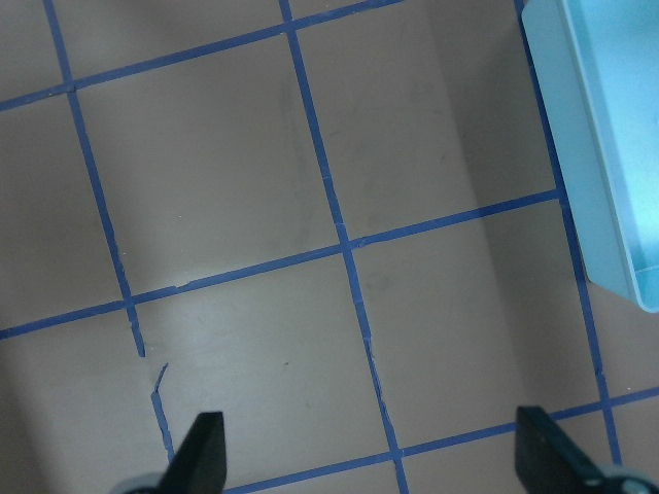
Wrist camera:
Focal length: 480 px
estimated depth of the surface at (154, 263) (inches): 20.8
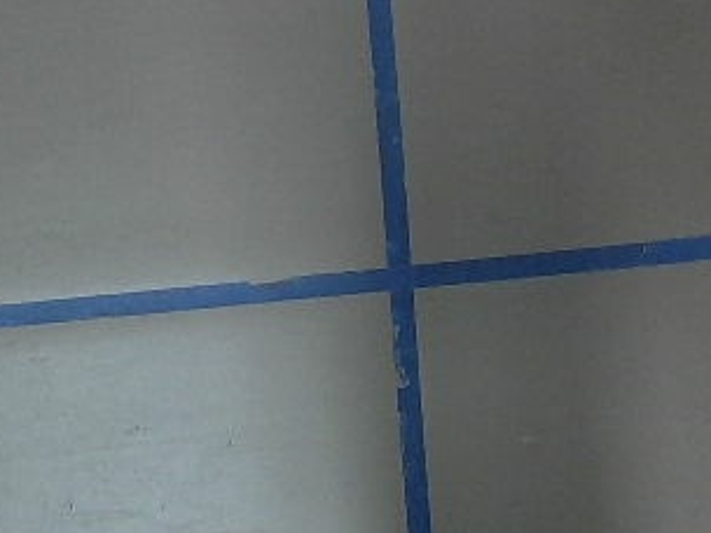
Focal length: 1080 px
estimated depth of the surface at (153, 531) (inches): 18.3
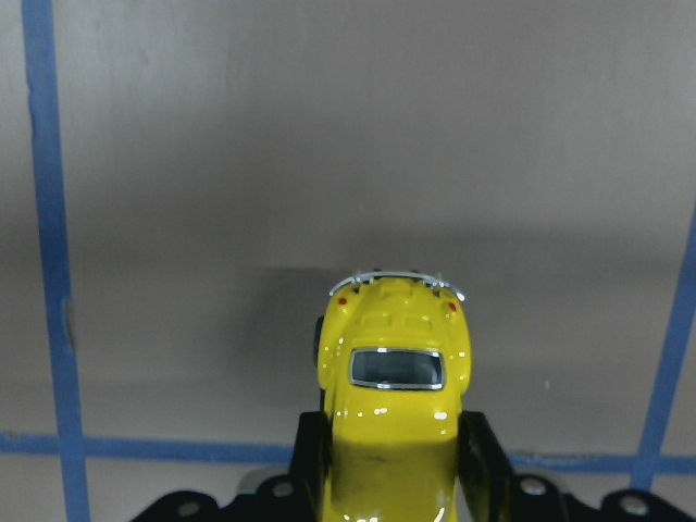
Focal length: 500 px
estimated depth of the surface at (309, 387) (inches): 8.0
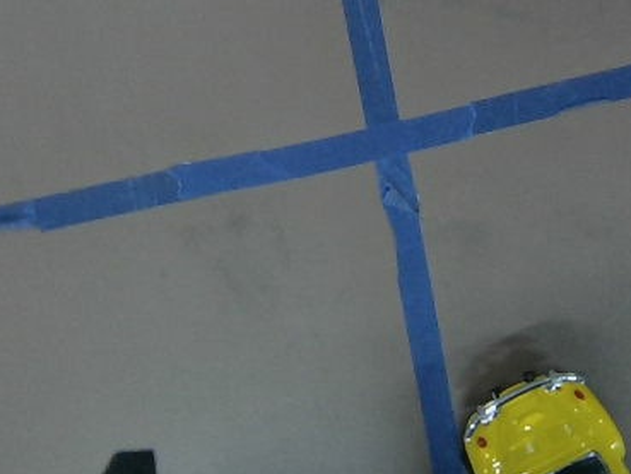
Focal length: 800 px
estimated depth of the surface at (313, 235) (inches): 9.4
